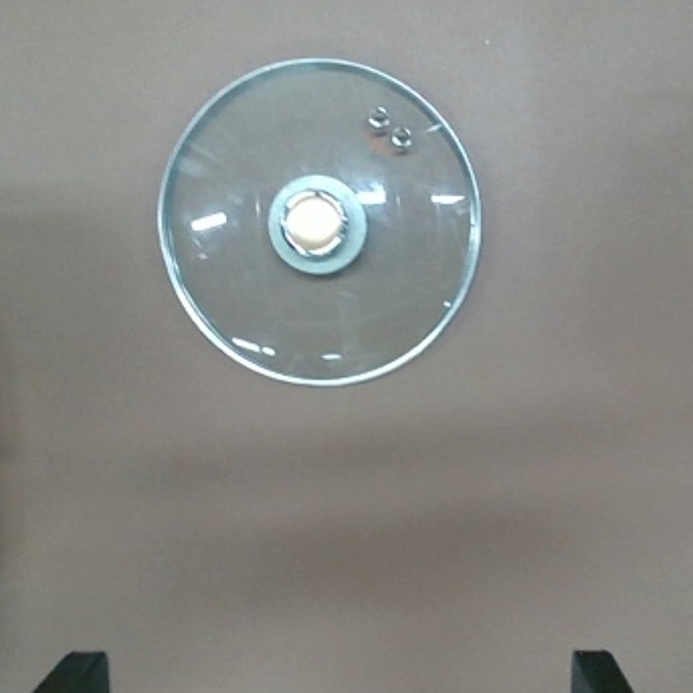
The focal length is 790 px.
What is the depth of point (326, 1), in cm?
56.3
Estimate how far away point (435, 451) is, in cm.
61.3
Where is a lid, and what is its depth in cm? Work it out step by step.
Position in the image: (320, 201)
Opposite edges: (320, 61), (320, 384)
Span in the image = 384 − 61 = 323 px
Real span ≈ 23.9 cm
Distance from the camera = focal length × real span / span in the image = 790 × 23.9 / 323 = 58.5 cm
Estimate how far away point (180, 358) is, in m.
0.601
